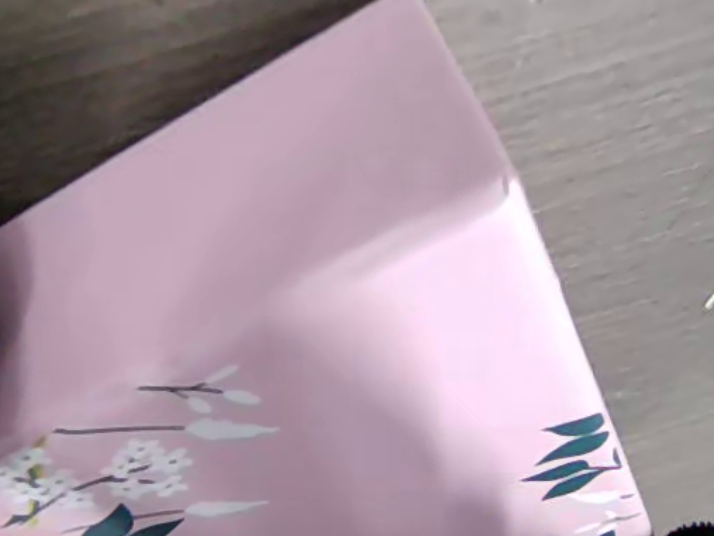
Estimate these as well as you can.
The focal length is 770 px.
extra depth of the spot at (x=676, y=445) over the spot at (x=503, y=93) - 7.9 cm
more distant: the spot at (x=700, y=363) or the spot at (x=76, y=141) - the spot at (x=700, y=363)
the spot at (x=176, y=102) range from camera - 8.8 cm
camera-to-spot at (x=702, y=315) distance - 13.8 cm
